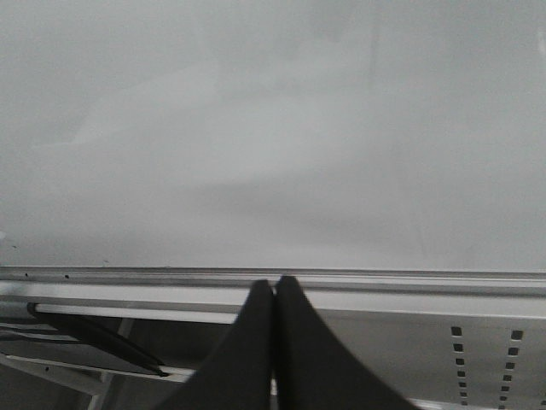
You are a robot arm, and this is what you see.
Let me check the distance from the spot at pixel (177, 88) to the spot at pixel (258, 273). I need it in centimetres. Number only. 15.6
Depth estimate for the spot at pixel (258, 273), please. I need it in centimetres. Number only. 27.9
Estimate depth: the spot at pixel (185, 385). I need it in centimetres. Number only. 6.7
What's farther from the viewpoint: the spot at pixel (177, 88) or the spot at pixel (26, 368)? spot at pixel (26, 368)
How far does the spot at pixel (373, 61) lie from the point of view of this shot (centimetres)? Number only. 12.9
